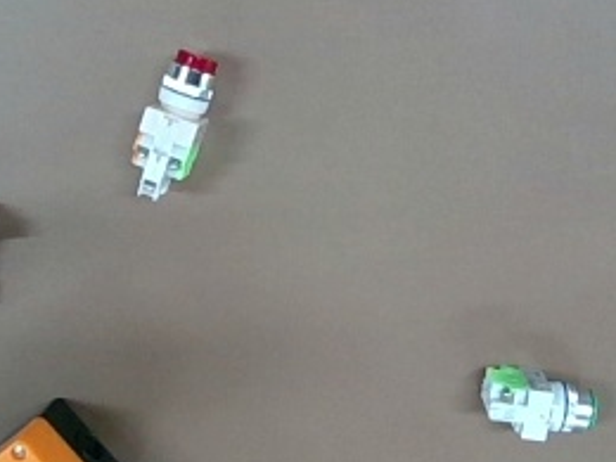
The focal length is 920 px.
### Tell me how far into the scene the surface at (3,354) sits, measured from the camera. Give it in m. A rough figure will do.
0.58

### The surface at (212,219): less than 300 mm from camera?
No.

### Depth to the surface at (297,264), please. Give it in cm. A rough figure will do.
55

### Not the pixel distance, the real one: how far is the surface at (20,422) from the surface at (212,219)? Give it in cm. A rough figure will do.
18

